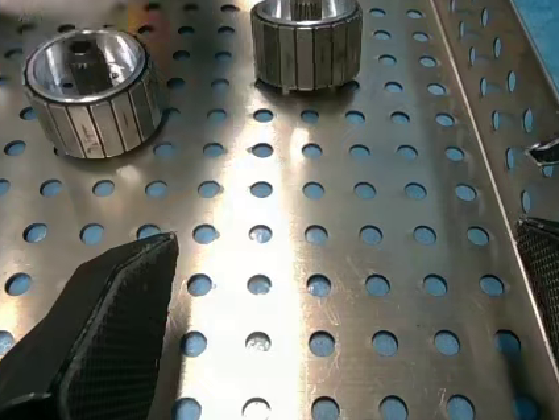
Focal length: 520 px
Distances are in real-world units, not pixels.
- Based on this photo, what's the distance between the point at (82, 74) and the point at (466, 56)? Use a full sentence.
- The segment joining the point at (82, 74) and the point at (466, 56) has a length of 4.8 in.
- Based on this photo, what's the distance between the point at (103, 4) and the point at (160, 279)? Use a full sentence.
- The segment joining the point at (103, 4) and the point at (160, 279) has a length of 3.4 in.
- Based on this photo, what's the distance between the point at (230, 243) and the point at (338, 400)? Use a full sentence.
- The segment joining the point at (230, 243) and the point at (338, 400) has a length of 1.9 in.
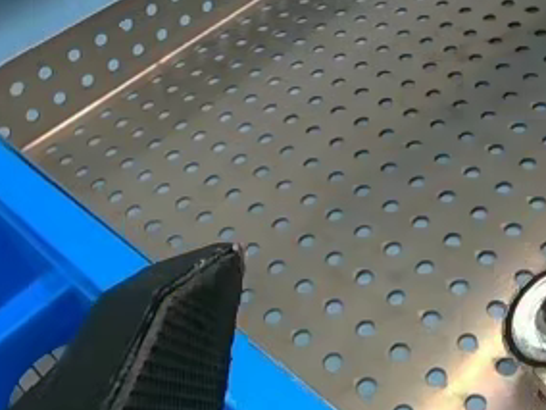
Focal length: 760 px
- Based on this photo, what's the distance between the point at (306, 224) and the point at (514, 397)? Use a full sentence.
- The segment joining the point at (306, 224) and the point at (514, 397) has a length of 4.2 in.
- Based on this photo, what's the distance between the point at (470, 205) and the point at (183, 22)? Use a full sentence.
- The segment joining the point at (470, 205) and the point at (183, 22) has a length of 8.1 in.
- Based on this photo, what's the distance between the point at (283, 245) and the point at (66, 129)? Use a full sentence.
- The segment joining the point at (283, 245) and the point at (66, 129) has a length of 6.0 in.
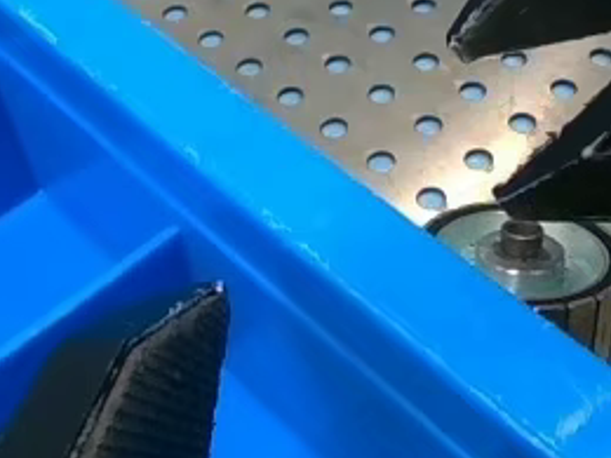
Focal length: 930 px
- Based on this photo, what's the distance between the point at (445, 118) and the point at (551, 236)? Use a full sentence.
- The segment joining the point at (445, 118) and the point at (551, 236) has a length of 2.4 in.
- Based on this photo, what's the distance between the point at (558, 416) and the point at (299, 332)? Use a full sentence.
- The segment joining the point at (558, 416) and the point at (299, 332) has a length of 1.6 in.
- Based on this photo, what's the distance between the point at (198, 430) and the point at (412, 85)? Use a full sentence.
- The segment joining the point at (198, 430) and the point at (412, 85) has a length of 5.3 in.
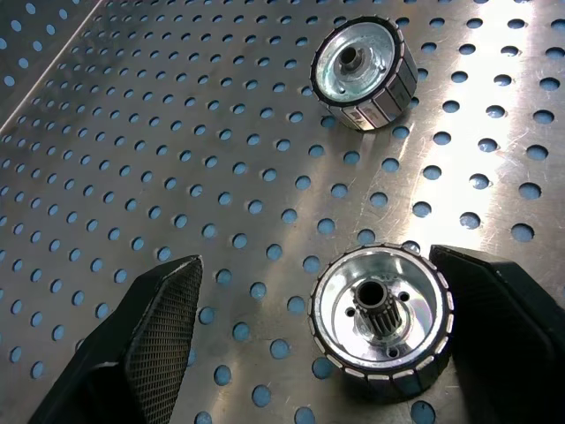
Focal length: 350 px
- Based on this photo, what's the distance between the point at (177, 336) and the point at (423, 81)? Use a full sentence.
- The segment joining the point at (177, 336) and the point at (423, 81) has a length of 5.6 in.
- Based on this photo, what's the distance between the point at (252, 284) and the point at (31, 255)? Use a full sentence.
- The segment joining the point at (252, 284) and the point at (31, 255) has a length of 5.3 in.
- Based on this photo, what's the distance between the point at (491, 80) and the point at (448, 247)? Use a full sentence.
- The segment joining the point at (491, 80) and the point at (448, 247) has a length of 3.5 in.
